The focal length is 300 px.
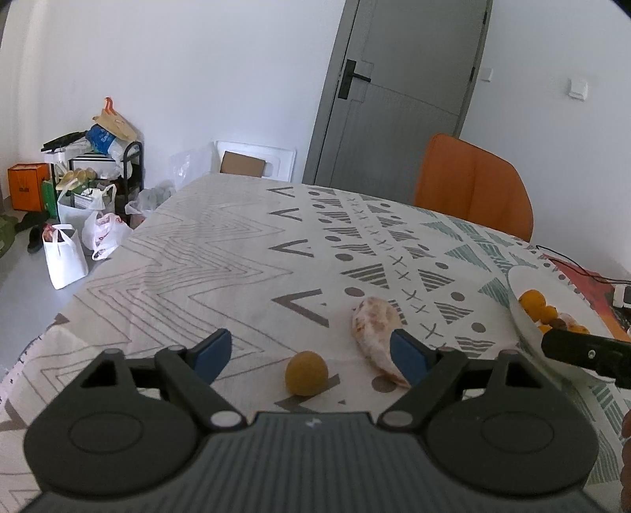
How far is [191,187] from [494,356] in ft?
1.416

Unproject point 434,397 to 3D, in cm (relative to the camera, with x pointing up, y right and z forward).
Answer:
(-3.5, 3.2, 6.7)

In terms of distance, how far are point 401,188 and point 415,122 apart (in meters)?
0.429

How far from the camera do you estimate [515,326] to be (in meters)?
0.267

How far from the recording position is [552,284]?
31.5cm

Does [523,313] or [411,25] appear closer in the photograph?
[523,313]

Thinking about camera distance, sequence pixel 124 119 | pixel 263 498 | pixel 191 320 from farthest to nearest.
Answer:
1. pixel 124 119
2. pixel 191 320
3. pixel 263 498

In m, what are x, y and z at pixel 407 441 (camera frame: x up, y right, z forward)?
(-0.037, 0.019, 0.051)

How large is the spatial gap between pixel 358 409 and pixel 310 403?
3.0 cm

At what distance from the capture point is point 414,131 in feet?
5.094

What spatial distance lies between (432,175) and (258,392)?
704mm

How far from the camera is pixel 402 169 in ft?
5.523

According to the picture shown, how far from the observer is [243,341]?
187mm

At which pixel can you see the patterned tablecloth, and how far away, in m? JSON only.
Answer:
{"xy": [221, 268], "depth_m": 0.246}

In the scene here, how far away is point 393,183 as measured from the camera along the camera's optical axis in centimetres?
172.9

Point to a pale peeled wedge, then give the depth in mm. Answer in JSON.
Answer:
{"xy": [377, 335], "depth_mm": 198}

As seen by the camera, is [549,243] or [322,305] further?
[549,243]

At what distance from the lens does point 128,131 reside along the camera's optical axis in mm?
1290

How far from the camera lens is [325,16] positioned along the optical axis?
3.786ft

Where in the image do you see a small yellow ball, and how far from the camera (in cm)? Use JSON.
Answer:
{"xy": [307, 373], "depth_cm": 16.0}
